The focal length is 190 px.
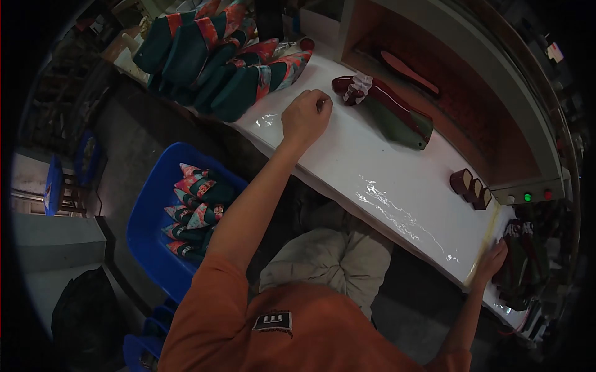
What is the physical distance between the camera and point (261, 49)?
35.0 centimetres

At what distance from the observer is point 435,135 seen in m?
0.38

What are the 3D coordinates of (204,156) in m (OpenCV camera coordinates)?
(-0.422, -0.154, 0.716)

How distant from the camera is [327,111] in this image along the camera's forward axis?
0.34 metres

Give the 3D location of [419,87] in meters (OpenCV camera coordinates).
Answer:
(0.302, -0.280, 0.380)

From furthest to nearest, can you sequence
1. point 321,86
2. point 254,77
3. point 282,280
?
point 282,280 → point 321,86 → point 254,77

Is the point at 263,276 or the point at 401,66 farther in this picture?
the point at 263,276

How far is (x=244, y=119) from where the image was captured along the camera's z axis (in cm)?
38.3

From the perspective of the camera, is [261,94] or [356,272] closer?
[261,94]

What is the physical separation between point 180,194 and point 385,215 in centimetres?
83.4

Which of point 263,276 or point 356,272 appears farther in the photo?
point 263,276

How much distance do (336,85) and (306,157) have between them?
0.16 metres

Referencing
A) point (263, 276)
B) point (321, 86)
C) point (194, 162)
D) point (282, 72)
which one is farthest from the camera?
point (194, 162)

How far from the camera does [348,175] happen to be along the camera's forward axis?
374 mm

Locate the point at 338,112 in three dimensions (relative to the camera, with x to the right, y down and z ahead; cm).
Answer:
(7.2, -17.5, 38.2)

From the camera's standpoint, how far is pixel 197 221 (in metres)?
0.64

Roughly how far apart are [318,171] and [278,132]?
11.4 centimetres

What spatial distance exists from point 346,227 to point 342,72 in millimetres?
421

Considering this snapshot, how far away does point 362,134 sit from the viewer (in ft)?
1.25

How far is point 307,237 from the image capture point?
0.59 metres

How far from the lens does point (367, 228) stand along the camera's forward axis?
456mm

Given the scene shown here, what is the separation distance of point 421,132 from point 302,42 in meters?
0.37

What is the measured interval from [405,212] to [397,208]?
2.3 cm
